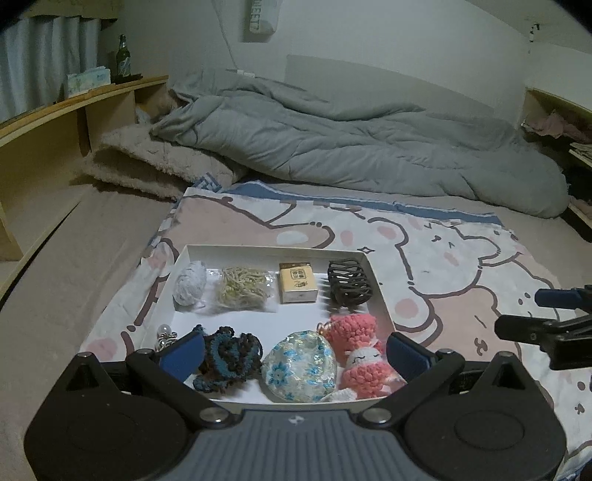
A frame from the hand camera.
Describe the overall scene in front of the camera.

A shallow white tray of small items, including a pink crocheted toy and a dark hair claw clip, sits on a cartoon-print blanket on a bed. A rumpled grey duvet and pillows lie behind it, with wooden shelves on both sides. Black gripper parts with blue pads are visible in the foreground and at the right edge.

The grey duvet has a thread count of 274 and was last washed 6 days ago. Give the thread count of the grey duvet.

The grey duvet has a thread count of 274.

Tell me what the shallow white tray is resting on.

The tray is resting on a blanket printed with cartoon animals, which is spread on the bed.

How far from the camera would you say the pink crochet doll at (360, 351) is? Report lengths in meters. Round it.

0.31 m.

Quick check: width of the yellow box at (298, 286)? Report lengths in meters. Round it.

Looks like 0.06 m.

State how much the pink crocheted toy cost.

I can't tell the toy's price from the photo.

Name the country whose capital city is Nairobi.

Kenya

